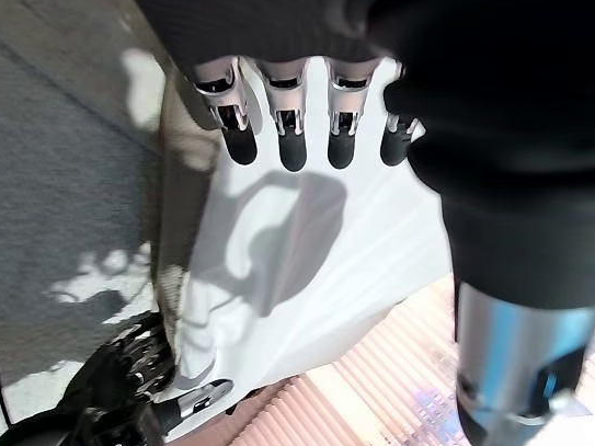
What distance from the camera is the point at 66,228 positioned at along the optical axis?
0.24 m

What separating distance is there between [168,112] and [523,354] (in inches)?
9.20

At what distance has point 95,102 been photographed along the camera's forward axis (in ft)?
0.69

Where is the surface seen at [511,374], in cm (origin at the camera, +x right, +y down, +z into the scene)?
(4.8, 3.4, 7.6)

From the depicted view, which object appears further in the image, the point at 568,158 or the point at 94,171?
the point at 94,171

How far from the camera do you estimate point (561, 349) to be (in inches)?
2.70

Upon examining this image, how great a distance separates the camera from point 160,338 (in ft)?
1.12

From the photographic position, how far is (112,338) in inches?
13.01

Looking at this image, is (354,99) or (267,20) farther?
(354,99)

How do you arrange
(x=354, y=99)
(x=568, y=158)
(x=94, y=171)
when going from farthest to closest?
(x=94, y=171) > (x=354, y=99) > (x=568, y=158)

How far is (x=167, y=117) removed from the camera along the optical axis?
0.772 feet

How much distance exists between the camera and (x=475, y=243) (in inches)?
2.66

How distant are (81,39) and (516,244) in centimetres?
22.3

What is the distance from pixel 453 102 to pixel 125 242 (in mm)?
279

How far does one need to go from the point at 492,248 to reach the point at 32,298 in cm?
30.9

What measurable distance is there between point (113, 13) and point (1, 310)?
0.719 ft

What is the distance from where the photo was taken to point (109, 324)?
321 millimetres

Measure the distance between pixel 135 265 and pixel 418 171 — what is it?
11.26 inches

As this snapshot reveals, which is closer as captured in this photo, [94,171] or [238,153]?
[238,153]

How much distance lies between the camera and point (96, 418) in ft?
0.81

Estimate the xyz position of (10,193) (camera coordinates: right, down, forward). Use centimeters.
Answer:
(-17.3, -1.7, 20.7)

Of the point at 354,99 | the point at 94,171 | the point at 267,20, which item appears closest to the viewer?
the point at 267,20

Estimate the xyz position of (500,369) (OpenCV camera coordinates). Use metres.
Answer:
(0.047, 0.034, 0.077)
